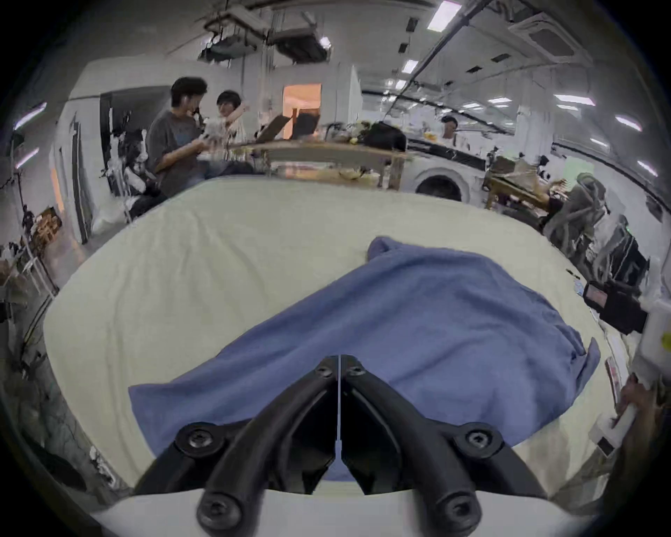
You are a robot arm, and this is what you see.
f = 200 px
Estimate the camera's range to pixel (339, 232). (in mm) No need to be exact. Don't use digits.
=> four hundred fifty-eight millimetres
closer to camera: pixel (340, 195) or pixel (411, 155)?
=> pixel (340, 195)
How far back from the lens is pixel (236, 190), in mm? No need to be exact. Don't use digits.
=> six hundred ninety-nine millimetres
